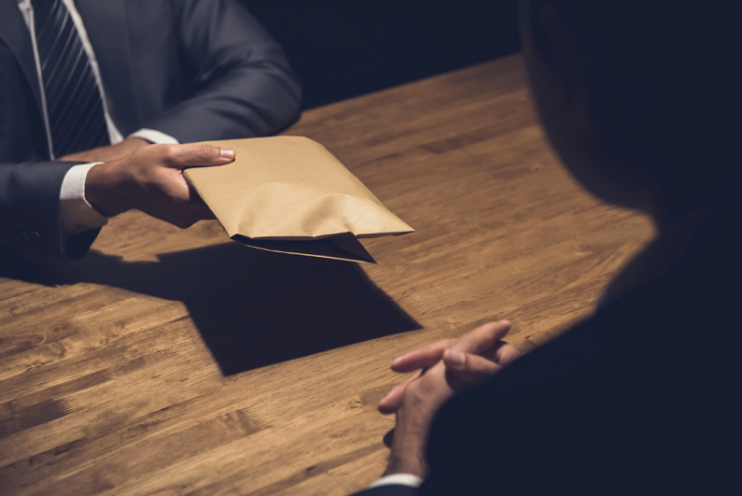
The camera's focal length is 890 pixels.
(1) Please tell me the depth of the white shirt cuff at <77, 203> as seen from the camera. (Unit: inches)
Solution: 39.0 in.
